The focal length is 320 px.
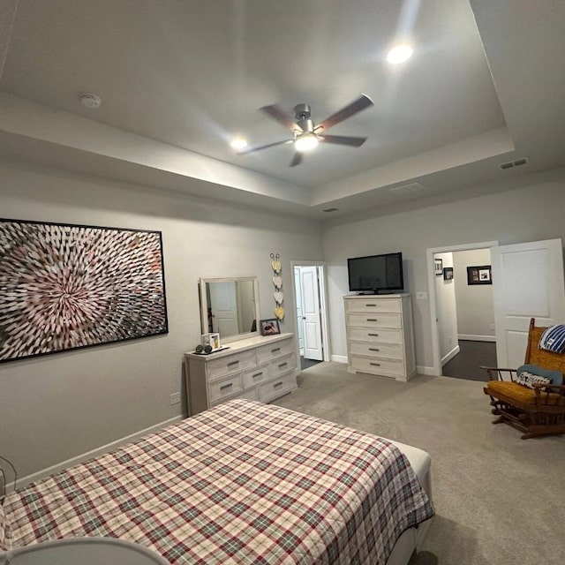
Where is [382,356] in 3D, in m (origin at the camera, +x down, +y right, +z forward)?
(1.13, 1.53, 4.83)

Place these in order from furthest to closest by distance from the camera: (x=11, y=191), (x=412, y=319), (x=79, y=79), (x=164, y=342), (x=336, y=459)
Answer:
(x=412, y=319), (x=164, y=342), (x=11, y=191), (x=79, y=79), (x=336, y=459)

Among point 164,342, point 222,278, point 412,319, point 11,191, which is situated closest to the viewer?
point 11,191

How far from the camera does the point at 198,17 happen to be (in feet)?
5.47

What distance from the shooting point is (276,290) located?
4.96m

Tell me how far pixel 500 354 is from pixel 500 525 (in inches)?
110

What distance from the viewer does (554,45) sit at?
1721 mm

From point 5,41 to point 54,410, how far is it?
105 inches

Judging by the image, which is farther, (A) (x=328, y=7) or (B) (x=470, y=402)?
(B) (x=470, y=402)

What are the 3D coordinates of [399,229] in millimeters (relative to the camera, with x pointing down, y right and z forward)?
(-845, 1881, 5082)

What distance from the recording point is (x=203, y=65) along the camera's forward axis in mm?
2029

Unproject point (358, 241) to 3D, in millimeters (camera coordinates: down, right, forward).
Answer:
(-721, 1340, 5547)

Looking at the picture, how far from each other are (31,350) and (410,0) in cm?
352

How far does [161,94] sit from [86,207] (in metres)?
1.36

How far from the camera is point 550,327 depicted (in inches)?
135

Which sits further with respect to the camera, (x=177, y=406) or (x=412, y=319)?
(x=412, y=319)

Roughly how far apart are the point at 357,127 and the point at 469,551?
324 centimetres

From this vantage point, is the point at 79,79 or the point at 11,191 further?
the point at 11,191

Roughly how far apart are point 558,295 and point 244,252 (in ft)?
12.6

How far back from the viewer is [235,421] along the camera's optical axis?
210 cm

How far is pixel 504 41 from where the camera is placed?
168 cm

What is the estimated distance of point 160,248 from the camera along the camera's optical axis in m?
3.50

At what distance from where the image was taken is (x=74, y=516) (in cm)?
129
